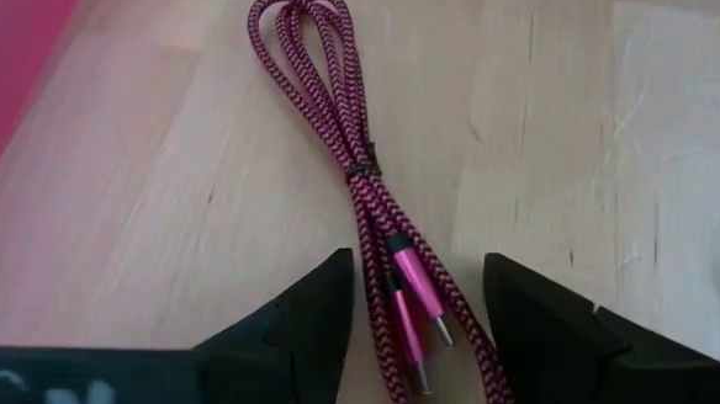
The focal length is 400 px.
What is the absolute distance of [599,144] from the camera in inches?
4.45

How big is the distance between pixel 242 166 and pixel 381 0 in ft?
0.23

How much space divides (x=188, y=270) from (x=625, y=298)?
0.11 metres

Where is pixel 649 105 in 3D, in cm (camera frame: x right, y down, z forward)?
(8.7, -2.9, 11.7)

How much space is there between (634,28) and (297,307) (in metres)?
0.14

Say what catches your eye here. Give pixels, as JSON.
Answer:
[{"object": "pink cord", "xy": [366, 187]}]

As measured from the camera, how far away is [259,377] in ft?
0.15

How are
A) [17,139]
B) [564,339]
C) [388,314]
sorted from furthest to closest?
[17,139] > [388,314] > [564,339]

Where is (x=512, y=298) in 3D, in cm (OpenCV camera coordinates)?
(3.3, 2.1, 8.4)

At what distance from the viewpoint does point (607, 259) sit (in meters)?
0.10

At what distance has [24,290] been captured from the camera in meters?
0.10

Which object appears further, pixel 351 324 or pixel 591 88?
pixel 591 88

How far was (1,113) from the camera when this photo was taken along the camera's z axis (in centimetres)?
11.9

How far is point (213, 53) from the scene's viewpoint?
122 mm

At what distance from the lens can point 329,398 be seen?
81 mm

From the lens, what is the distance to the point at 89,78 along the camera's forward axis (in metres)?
0.12

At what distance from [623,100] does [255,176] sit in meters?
0.11
